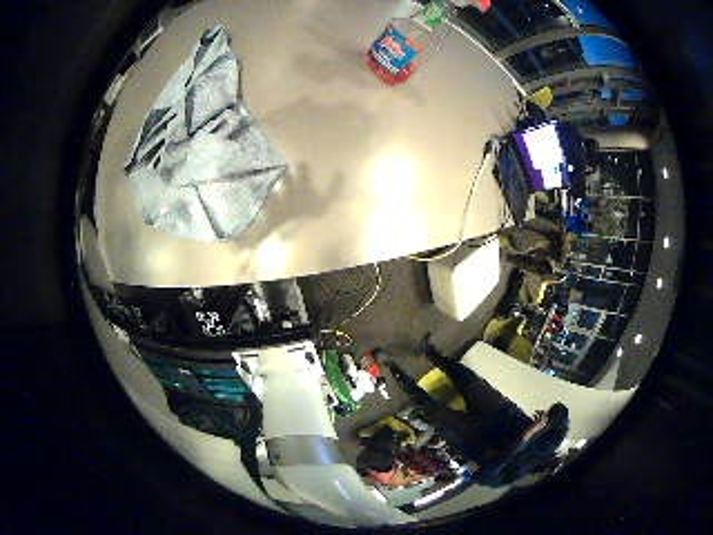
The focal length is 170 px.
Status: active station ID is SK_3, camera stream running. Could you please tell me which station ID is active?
The active station ID is SK_3.
Identify whichever of the pale table at (368, 188) and the spot at (464, 277) lies farther from the camera.
spot at (464, 277)
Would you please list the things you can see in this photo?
I can see a crumpled grey cloth, a bottle with red liquid, pale tables, a lit screen, a white box-like object, cables and a person.
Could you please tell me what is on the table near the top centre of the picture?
A clear bottle with red liquid
the depth at pixel (310, 103), in inches? Just the number.
9.3
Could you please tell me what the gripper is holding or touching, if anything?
No gripper can be seen in the photo, and nothing appears to be held.
